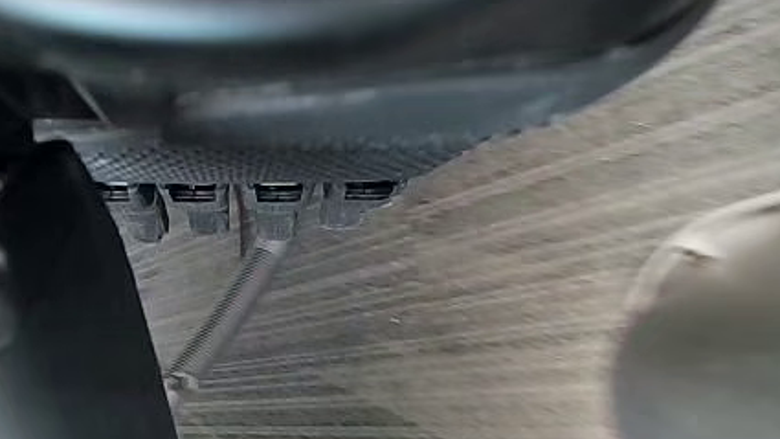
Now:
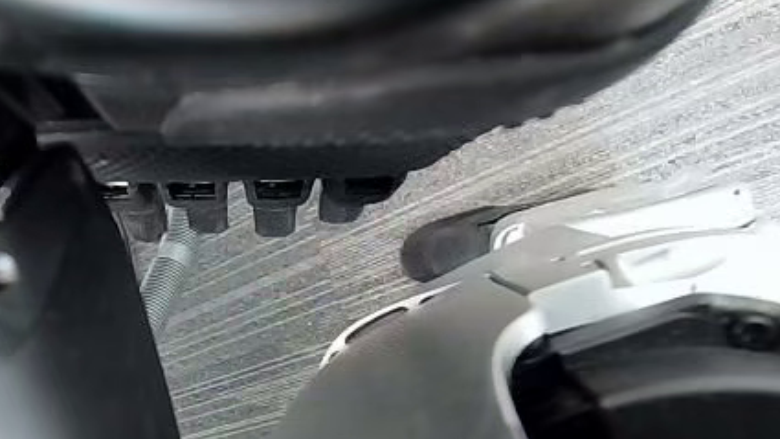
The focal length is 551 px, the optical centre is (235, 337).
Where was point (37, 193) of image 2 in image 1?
on the gripper
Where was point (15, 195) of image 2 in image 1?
on the gripper
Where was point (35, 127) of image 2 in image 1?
on the gripper
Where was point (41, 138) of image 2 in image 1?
on the gripper
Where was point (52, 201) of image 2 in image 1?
on the gripper
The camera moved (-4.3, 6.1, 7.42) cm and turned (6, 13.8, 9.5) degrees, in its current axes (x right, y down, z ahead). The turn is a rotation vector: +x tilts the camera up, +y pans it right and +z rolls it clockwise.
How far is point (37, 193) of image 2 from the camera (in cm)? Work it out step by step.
Match in image 1: it moves with the camera, so can't triangulate
Estimated depth ≈ 5.5 cm
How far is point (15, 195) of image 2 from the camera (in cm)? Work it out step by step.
Match in image 1: it moves with the camera, so can't triangulate
Estimated depth ≈ 5.3 cm
